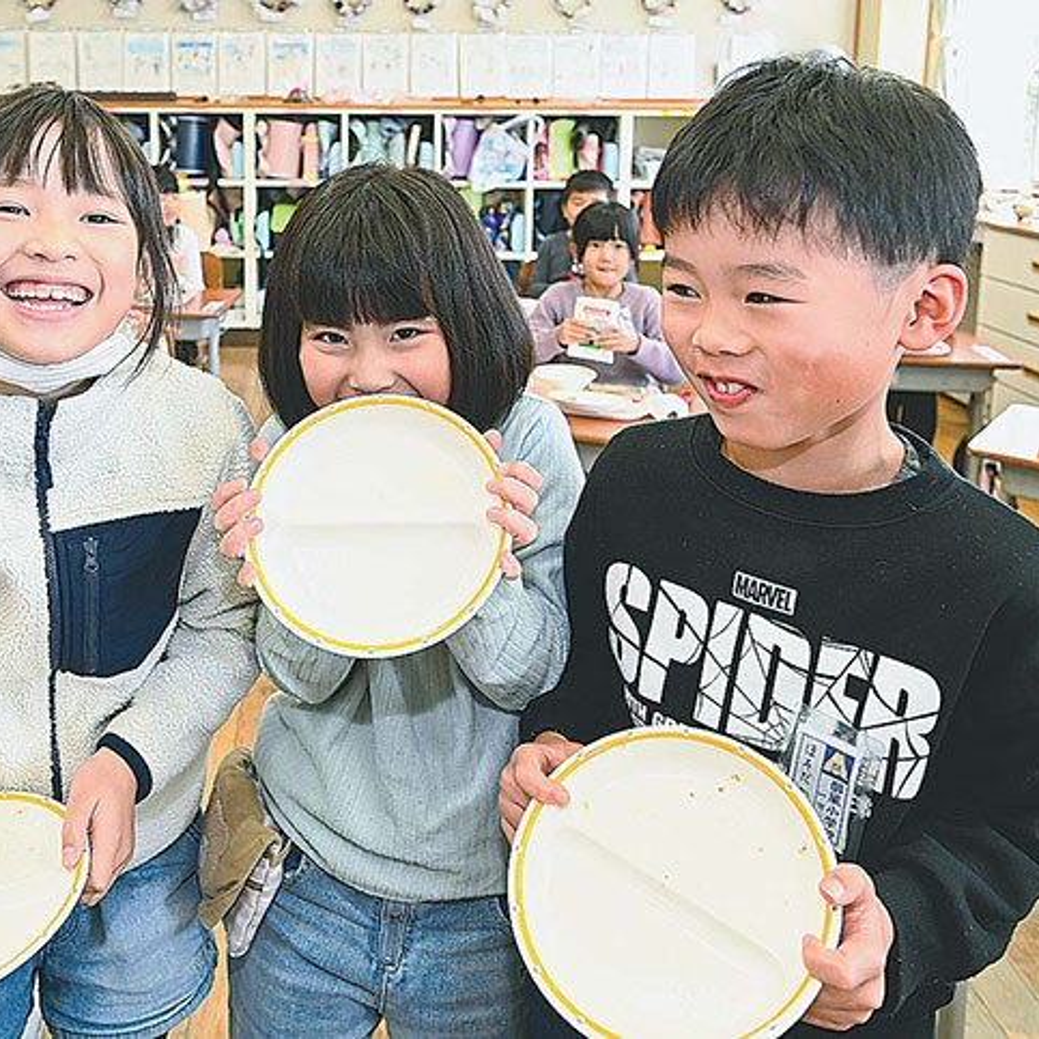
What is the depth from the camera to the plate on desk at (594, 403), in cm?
336.7
